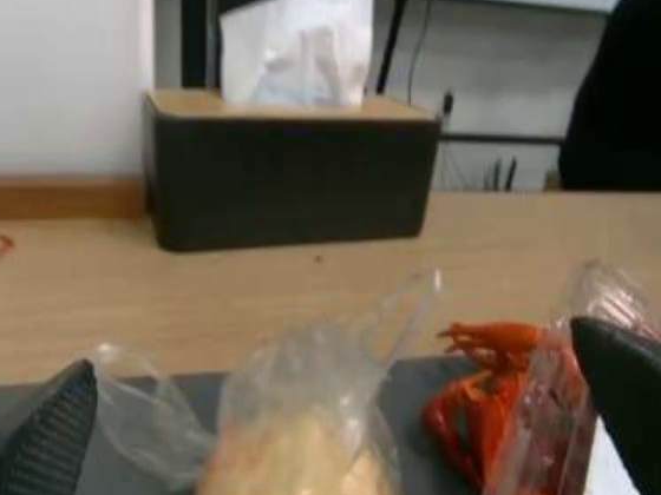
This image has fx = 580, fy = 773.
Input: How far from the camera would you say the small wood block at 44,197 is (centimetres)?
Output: 44.5
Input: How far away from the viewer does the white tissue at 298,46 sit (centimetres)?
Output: 47.5
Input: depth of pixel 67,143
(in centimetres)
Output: 45.1
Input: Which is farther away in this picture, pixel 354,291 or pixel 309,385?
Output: pixel 354,291
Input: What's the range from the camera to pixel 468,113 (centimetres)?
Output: 297.2
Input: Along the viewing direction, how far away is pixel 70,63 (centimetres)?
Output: 43.2
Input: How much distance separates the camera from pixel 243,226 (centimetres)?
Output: 44.0
